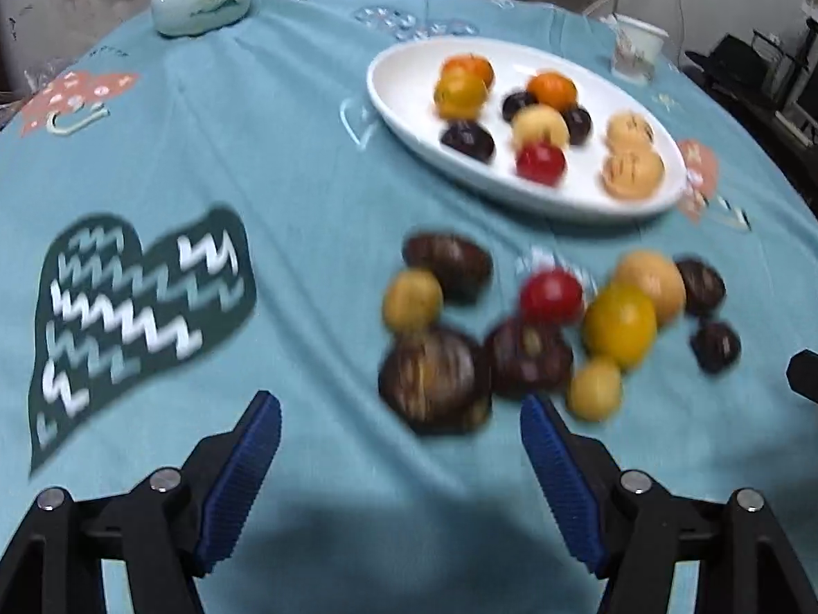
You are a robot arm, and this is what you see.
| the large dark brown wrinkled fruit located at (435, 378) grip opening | 0.04 meters |
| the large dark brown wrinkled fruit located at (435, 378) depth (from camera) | 0.15 meters |
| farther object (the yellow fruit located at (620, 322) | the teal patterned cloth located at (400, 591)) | the yellow fruit |
